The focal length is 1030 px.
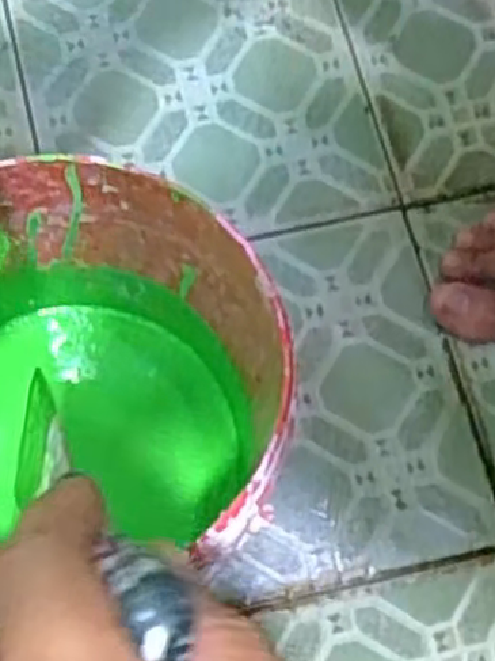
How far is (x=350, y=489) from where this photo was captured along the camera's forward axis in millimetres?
564

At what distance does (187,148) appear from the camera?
2.050 feet

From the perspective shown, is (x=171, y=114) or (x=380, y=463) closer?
(x=380, y=463)

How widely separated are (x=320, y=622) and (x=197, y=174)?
0.267m

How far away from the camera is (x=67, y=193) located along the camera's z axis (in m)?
0.428

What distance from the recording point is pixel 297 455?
0.566 metres

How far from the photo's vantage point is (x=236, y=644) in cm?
20.4

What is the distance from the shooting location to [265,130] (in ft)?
2.084

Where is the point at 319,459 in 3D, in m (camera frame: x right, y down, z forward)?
(0.039, 0.070, 0.567)

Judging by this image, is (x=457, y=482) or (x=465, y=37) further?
(x=465, y=37)

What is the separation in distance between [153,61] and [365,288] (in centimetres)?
19.6

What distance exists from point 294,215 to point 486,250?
111 millimetres

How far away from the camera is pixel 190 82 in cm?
64.2

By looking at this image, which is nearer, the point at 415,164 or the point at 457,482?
the point at 457,482

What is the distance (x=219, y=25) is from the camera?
25.81 inches

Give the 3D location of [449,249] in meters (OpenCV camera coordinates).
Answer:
(0.115, -0.047, 0.608)

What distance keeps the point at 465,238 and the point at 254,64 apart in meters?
0.170

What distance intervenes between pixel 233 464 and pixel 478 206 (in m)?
0.224

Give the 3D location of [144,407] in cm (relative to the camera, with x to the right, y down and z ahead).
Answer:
(-5.5, 4.1, 54.0)

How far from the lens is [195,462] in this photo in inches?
20.99

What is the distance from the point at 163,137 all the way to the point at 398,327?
18.2cm
